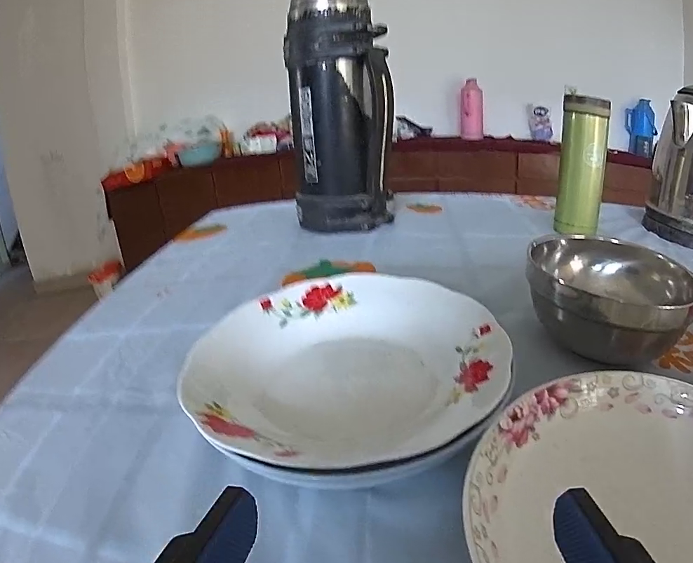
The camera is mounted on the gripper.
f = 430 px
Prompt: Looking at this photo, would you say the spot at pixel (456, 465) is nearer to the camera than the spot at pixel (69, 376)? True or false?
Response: true

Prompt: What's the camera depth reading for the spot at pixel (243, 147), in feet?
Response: 8.0

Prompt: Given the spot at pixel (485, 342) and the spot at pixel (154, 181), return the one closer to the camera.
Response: spot at pixel (485, 342)

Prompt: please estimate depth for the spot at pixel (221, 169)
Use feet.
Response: 7.6

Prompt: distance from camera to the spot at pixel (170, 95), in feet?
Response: 8.4

